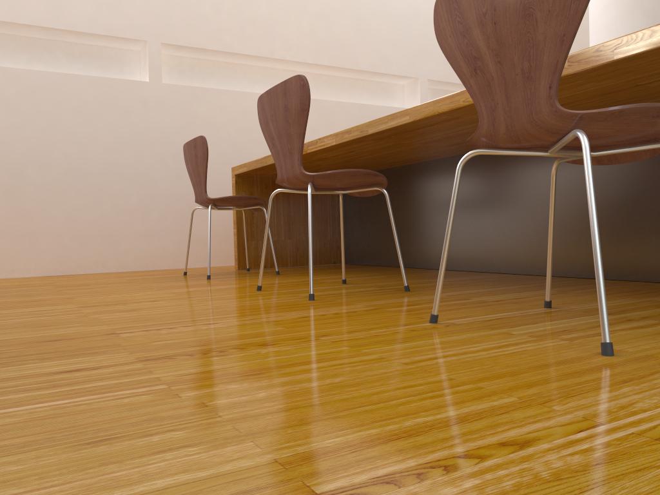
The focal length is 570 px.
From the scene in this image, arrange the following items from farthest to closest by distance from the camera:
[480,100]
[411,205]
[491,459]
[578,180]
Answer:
[411,205]
[578,180]
[480,100]
[491,459]

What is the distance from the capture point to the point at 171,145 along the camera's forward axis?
3734mm

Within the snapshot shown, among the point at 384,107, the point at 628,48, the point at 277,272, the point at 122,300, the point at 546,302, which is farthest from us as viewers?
the point at 384,107

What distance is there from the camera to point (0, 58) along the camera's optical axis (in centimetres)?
344

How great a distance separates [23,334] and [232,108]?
293 centimetres

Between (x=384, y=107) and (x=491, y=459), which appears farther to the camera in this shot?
(x=384, y=107)

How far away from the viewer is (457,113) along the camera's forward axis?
5.81 ft

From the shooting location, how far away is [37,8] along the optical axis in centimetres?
334

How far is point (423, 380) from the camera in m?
0.76

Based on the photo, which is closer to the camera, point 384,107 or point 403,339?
point 403,339

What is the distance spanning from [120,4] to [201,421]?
3609 mm

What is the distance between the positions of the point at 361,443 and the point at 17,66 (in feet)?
12.3

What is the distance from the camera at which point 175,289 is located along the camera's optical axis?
7.36 feet

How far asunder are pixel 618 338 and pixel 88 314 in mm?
1274

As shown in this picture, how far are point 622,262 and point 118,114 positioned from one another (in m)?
2.96

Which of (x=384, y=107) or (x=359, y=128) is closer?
(x=359, y=128)

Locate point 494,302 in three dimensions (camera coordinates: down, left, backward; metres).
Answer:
(0.15, -0.44, -1.54)

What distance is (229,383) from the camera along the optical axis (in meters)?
0.77

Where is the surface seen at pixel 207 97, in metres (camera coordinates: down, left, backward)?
(-1.01, 0.83, -3.85)

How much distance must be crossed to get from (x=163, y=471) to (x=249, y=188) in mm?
2967

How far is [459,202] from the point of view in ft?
9.00

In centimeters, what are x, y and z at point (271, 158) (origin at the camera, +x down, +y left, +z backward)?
(-44, 29, -287)

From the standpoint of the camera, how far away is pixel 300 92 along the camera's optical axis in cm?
174
